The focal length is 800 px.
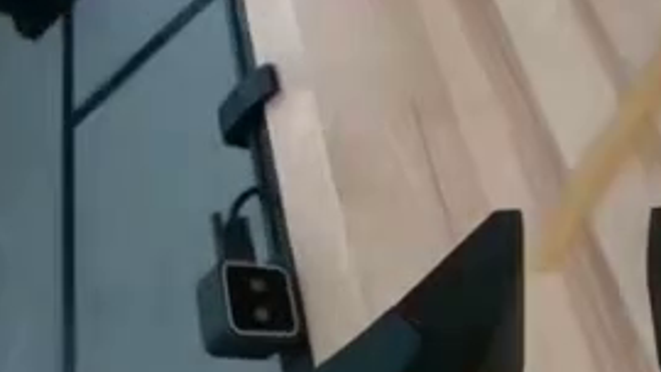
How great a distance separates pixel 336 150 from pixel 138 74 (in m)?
2.32

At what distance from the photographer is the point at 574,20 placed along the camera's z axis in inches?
15.05

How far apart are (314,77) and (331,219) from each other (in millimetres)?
101

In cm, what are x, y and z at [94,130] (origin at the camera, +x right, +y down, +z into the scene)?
(-75.5, -19.1, 282.7)

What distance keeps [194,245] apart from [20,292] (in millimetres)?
926

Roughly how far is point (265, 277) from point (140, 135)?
86.00 inches

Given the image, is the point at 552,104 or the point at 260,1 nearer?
the point at 552,104

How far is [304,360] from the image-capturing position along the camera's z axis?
1.545 ft

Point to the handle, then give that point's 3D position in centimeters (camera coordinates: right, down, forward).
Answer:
(637, 138), at (13.9, -2.1, 34.2)

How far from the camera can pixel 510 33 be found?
0.41 m

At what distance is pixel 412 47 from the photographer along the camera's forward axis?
1.525ft

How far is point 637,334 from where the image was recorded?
32.4cm

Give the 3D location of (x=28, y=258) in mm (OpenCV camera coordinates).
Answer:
(-963, 225, 2905)

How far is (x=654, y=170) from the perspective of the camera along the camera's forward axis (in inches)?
13.09

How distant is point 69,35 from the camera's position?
10.404 ft

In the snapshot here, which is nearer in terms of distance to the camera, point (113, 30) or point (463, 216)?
point (463, 216)

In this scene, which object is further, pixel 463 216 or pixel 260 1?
pixel 260 1

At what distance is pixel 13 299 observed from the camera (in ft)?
9.49
